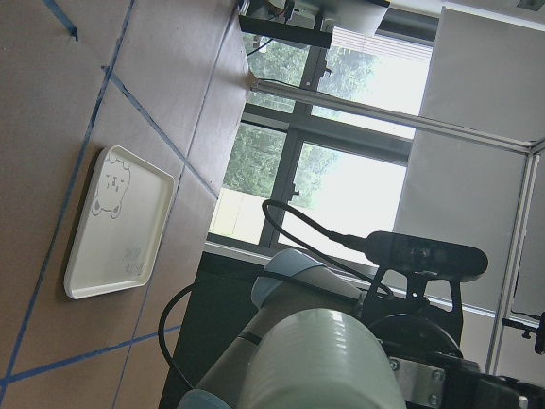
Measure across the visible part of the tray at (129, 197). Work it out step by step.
True span ≈ 22.2 cm
Opposite edges: (102, 292), (140, 158)
Apparent span = sqrt((140 - 102)^2 + (292 - 158)^2) = 139 px
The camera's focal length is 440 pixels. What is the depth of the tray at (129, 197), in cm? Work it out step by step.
Depth = focal length * true span / apparent span = 440 * 22.2 / 139 = 70.3 cm
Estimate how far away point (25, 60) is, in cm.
41.4
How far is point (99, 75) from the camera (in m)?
0.546
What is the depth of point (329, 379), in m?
0.128
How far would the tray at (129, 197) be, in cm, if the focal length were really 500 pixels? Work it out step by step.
Depth = focal length * true span / apparent span = 500 * 22.2 / 139 = 79.9 cm
